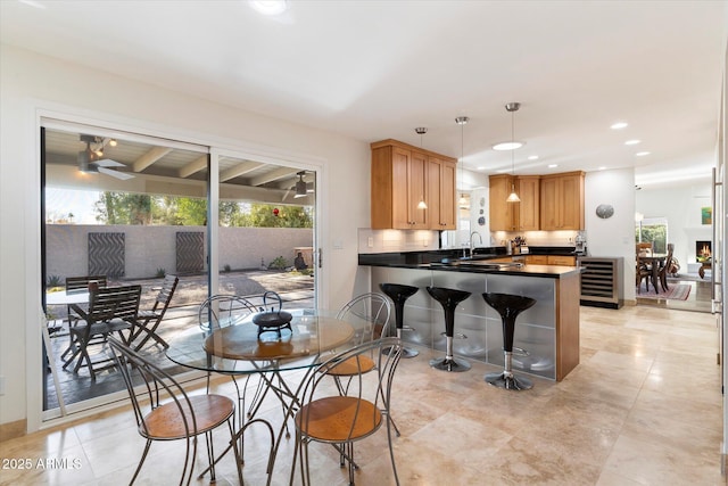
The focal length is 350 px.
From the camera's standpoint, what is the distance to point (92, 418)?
2535mm

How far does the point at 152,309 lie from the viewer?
118 inches

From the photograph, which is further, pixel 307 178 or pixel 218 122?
pixel 307 178

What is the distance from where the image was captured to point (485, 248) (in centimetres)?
661

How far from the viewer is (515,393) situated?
2.88m

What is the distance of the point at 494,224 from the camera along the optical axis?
6910 mm

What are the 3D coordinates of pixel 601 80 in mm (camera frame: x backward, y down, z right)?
(-2801, -1310, 1911)

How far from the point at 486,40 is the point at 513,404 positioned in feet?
8.57

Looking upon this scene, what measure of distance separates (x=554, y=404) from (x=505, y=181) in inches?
198

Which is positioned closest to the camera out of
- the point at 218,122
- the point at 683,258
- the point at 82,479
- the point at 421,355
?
the point at 82,479

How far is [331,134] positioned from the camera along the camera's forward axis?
163 inches

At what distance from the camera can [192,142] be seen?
3066 millimetres

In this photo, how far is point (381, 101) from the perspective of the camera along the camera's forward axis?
10.5ft

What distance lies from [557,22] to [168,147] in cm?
301

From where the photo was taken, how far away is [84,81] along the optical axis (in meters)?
2.52

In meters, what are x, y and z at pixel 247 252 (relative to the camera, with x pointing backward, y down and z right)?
(-3.46, 0.09, -1.16)

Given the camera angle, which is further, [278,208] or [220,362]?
[278,208]

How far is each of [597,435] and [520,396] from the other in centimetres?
62

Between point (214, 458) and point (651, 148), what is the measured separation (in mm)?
6365

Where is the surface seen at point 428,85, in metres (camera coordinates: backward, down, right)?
(-2.88, -1.30, 0.53)

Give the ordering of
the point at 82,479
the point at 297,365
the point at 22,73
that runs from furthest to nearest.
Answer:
1. the point at 22,73
2. the point at 82,479
3. the point at 297,365

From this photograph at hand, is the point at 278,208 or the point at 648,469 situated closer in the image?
the point at 648,469

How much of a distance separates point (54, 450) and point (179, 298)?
1.27m
